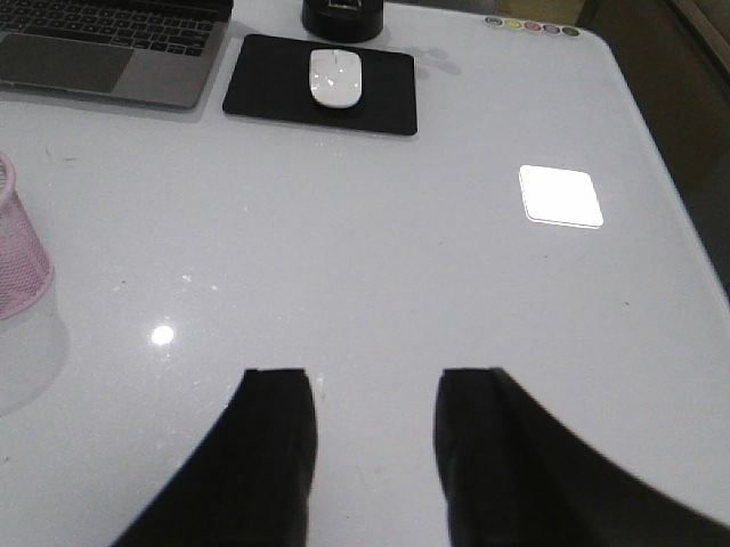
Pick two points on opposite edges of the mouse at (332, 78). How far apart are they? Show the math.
Physical span ≈ 5.6 cm
Edge pixels: (309, 78), (361, 78)
Span in the image = 361 − 309 = 52 px
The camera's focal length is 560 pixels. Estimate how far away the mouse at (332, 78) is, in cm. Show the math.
Depth = focal length × physical span ÷ span in the image = 560 × 5.6 ÷ 52 = 60.3 cm
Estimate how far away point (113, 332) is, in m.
0.41
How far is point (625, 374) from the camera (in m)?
0.45
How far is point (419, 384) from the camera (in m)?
0.42
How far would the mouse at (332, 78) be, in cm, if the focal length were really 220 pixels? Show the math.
Depth = focal length × physical span ÷ span in the image = 220 × 5.6 ÷ 52 = 23.7 cm
